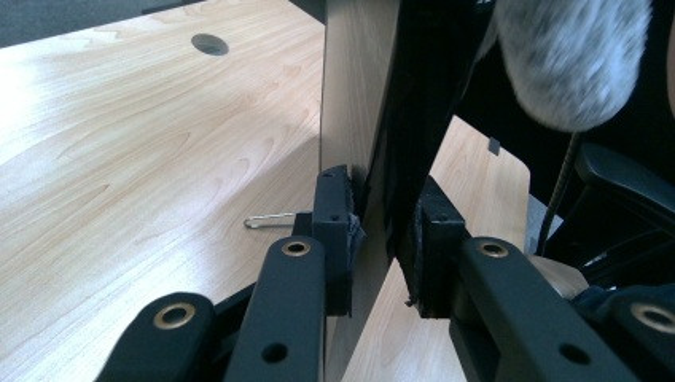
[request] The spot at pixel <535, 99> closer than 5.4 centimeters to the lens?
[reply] no
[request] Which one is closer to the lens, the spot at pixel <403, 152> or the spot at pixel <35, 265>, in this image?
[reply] the spot at pixel <403, 152>
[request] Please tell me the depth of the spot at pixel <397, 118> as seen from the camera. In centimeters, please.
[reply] Roughly 6.5 centimeters from the viewpoint.
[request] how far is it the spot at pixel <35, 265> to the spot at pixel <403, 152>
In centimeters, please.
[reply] That's roughly 28.8 centimeters.
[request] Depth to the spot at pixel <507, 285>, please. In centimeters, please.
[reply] I'd estimate 6.3 centimeters.
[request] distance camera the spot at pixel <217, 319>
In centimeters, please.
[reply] 6.3 centimeters or so.
